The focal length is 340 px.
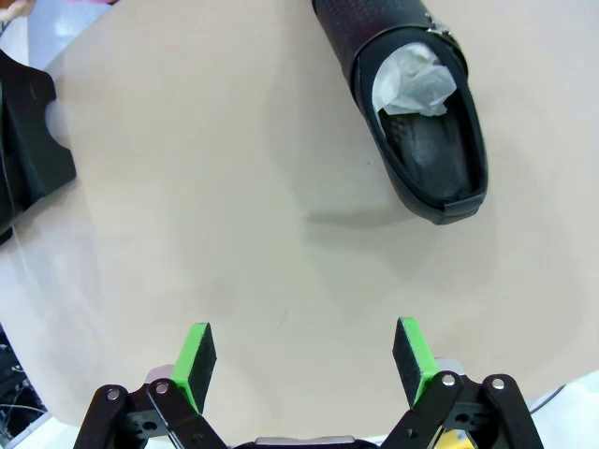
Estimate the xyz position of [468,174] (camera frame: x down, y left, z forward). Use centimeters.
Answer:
(-3.5, -10.3, 19.0)

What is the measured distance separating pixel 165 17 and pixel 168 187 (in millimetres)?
188

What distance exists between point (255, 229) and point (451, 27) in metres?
0.261

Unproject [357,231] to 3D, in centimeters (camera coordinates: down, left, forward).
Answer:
(0.0, -5.1, 29.9)

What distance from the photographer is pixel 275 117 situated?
0.293m

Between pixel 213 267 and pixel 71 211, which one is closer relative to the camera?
pixel 213 267

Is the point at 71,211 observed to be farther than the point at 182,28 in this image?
Yes

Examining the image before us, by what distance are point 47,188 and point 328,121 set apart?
321 mm

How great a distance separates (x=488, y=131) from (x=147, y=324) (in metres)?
0.428

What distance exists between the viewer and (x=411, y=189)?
0.198 m

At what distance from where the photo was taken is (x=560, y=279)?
10.24 inches

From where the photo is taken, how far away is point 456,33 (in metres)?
0.237

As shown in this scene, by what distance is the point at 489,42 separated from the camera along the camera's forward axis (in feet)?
0.758

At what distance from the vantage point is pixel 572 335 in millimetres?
267

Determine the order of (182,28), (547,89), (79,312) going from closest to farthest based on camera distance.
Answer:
(547,89), (182,28), (79,312)

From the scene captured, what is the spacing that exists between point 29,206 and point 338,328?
15.15 inches

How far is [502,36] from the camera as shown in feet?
0.743

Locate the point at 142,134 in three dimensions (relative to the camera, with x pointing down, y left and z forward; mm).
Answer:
(-105, 169, 329)

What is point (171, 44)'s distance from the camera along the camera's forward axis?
0.299 metres

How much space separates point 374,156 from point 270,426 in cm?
34.1

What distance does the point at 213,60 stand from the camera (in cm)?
29.3

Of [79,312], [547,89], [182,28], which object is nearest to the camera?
[547,89]
